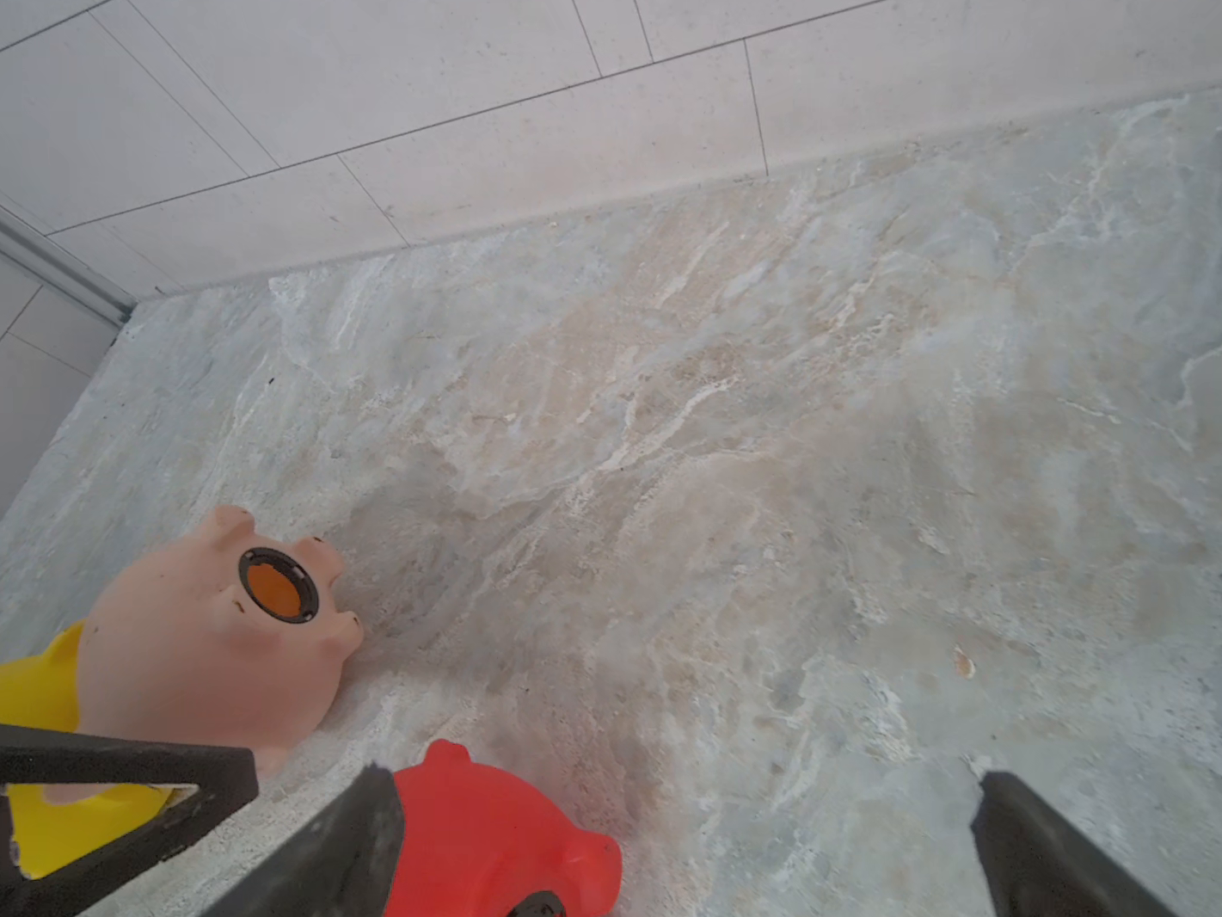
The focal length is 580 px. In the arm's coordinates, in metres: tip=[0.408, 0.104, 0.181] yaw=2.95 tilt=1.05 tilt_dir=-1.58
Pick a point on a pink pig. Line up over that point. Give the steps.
Pink pig: pixel (220, 637)
Where the gripper would land: (813, 830)
Offset right in the image ≈ -0.243 m
Offset up in the image ≈ 0.068 m
Image right, in the arm's axes = (cos(yaw), sin(yaw)) = (cos(2.95), sin(2.95)) = (-0.982, 0.190)
Image up, in the arm's axes = (-sin(yaw), cos(yaw)) = (-0.190, -0.982)
Move = offset right × image right + offset up × image up = -0.243 × (-0.982, 0.190) + 0.068 × (-0.190, -0.982) = (0.226, -0.113) m
Target = tip + move = (0.408, 0.104) + (0.226, -0.113) = (0.634, -0.009) m
Length of the move = √(0.226² + (-0.113)²) = 0.253 m
Lined up before moving (within 0.02 m)? 0.253 ≥ 0.02, so no
